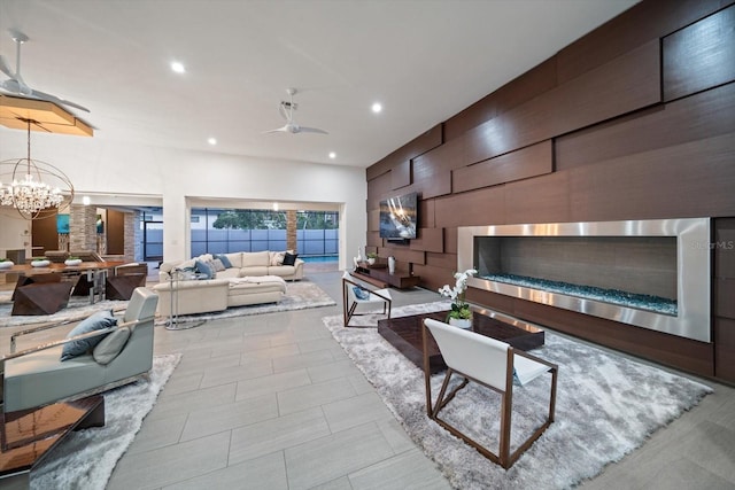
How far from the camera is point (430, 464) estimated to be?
150cm

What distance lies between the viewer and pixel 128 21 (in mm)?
2875

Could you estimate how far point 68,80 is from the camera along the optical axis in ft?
13.2

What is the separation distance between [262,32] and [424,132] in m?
3.84

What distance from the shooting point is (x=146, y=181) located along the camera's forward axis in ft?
22.5

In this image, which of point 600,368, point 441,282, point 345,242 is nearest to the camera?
point 600,368

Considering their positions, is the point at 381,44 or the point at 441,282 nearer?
the point at 381,44

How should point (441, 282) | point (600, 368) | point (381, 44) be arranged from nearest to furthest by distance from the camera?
point (600, 368)
point (381, 44)
point (441, 282)

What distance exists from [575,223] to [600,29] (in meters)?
2.15

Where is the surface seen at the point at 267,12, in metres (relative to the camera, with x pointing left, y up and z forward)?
(1.04, 2.42, 2.78)

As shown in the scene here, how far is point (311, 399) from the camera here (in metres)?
2.10

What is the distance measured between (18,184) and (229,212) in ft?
26.7

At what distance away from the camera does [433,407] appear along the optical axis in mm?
1910

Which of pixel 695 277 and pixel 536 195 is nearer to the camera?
pixel 695 277

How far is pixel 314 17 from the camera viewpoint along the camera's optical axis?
9.39 ft

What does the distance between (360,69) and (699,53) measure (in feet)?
11.2

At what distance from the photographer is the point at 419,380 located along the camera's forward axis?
230 cm

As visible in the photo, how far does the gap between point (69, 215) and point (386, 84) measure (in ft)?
35.0

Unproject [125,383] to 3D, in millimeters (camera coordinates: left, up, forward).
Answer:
(2045, -1175, 2264)

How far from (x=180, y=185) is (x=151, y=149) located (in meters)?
1.06

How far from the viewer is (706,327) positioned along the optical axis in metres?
2.29

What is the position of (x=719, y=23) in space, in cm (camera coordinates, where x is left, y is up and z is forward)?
(-294, 185, 224)
